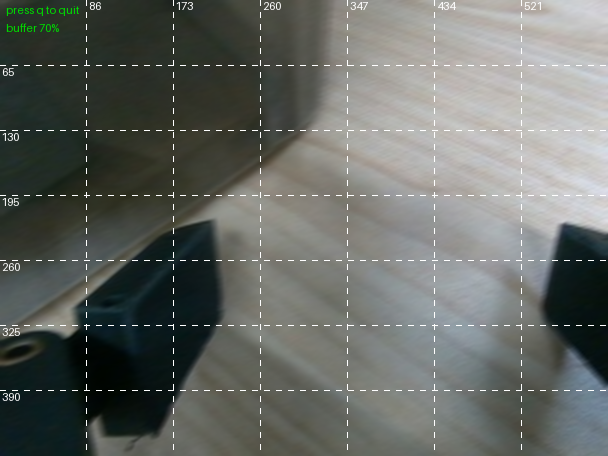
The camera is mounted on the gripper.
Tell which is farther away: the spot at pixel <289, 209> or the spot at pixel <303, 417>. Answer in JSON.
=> {"estimate": "spot at pixel <289, 209>"}
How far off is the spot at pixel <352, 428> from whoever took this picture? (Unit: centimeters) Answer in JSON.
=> {"estimate_cm": 8.8}
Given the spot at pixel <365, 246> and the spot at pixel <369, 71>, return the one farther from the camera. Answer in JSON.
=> {"estimate": "spot at pixel <369, 71>"}
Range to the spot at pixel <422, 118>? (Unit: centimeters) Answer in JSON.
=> {"estimate_cm": 12.6}
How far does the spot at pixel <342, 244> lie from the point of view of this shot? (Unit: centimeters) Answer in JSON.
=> {"estimate_cm": 10.8}
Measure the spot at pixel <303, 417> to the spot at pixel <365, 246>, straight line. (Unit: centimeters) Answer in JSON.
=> {"estimate_cm": 4.4}
